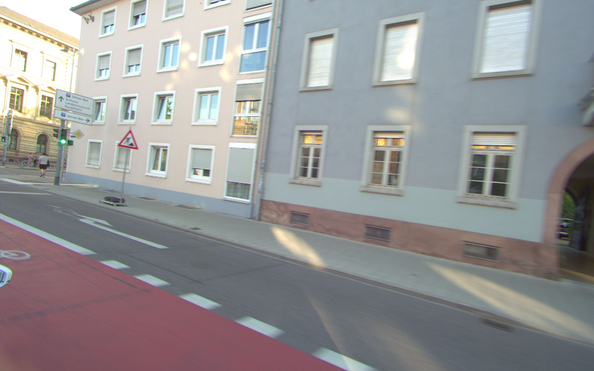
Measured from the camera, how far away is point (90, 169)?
761 inches

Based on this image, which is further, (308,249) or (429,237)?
(429,237)

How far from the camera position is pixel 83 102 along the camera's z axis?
1767 centimetres

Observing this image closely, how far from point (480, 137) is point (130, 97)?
17.6 meters

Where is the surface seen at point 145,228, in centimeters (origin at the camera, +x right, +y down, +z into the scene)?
(-443, 95, 885)

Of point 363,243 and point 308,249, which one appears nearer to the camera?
point 308,249

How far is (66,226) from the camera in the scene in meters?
7.53

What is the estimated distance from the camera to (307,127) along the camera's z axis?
37.5 ft

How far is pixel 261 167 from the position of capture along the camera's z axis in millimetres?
12397

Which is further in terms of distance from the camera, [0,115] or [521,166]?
[0,115]

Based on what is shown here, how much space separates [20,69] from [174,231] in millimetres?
48898

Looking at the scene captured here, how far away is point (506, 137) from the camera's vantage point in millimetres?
8275

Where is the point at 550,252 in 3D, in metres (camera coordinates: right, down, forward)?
(6.22, 1.39, 7.53)

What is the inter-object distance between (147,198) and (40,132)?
35.8 meters

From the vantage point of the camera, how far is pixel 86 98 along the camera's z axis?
58.4 ft

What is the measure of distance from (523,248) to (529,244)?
6.8 inches

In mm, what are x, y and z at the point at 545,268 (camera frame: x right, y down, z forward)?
(6123, 1778, 7569)

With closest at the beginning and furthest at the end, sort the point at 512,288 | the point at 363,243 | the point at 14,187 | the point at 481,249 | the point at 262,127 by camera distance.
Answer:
the point at 512,288
the point at 481,249
the point at 363,243
the point at 262,127
the point at 14,187

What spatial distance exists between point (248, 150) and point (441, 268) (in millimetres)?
8532

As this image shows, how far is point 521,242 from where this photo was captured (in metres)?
7.88

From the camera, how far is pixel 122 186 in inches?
688

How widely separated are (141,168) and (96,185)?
4.59m

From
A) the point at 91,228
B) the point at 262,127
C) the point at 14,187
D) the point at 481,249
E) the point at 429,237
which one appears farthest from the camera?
the point at 14,187
